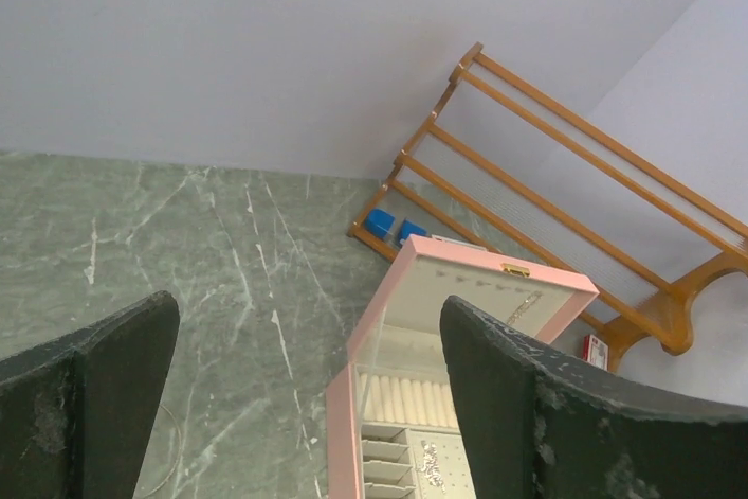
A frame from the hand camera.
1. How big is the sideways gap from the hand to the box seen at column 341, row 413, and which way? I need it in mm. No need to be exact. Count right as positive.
+23
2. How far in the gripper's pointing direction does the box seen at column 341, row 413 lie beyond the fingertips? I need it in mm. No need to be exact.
99
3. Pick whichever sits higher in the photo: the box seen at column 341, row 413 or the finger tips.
the finger tips
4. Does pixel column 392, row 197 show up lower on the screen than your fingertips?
no
